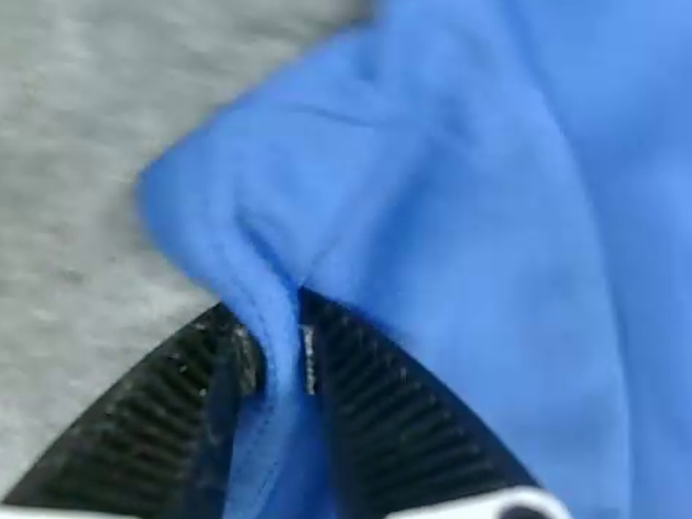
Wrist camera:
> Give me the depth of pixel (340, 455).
approx. 9.5cm
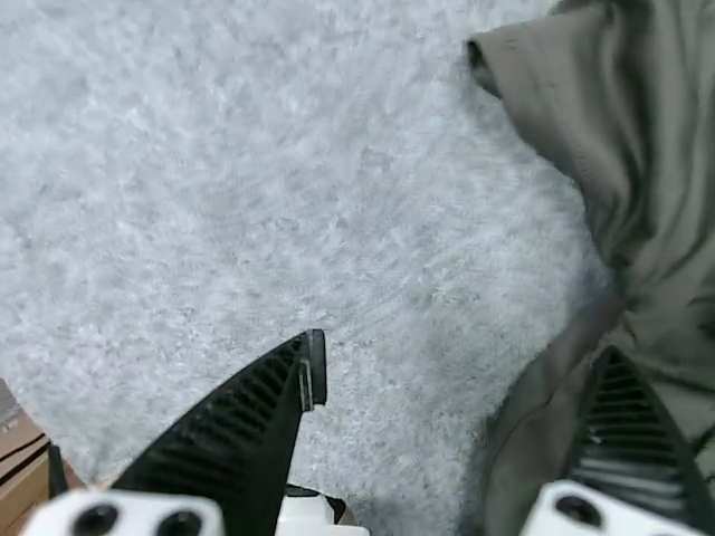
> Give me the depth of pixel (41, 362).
approx. 21.2cm
